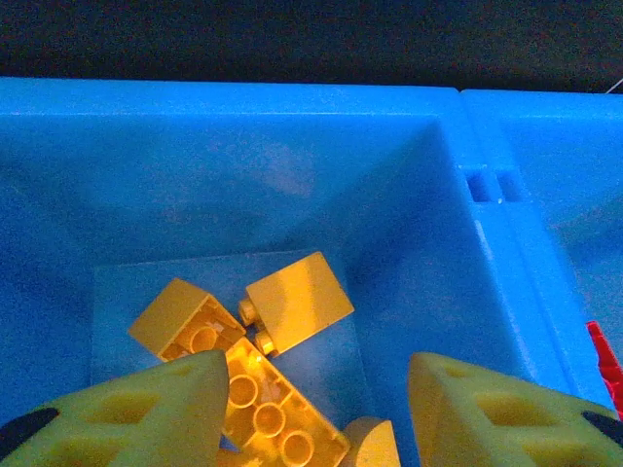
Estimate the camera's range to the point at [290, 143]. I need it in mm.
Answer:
In this image, the depth of the point at [290, 143] is roughly 115 millimeters.
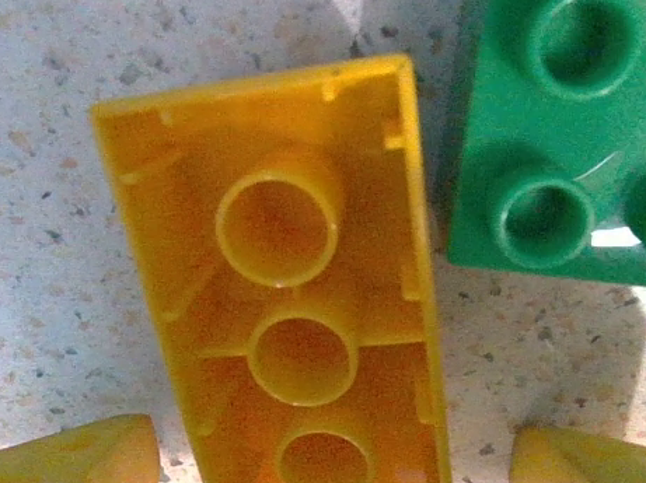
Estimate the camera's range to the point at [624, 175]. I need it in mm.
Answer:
In this image, the depth of the point at [624, 175] is roughly 55 millimeters.
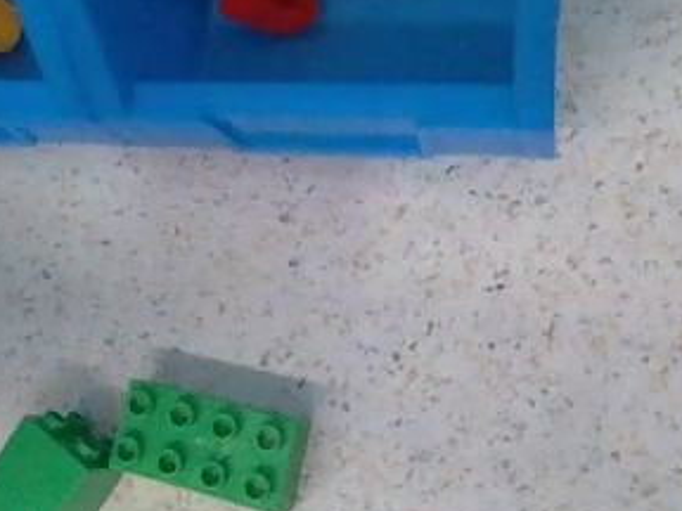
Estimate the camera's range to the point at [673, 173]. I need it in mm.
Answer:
In this image, the depth of the point at [673, 173] is roughly 319 millimeters.
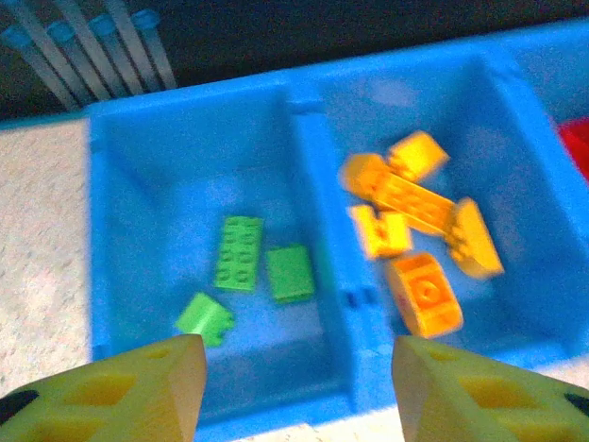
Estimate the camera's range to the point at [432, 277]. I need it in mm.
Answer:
In this image, the depth of the point at [432, 277] is roughly 281 millimeters.
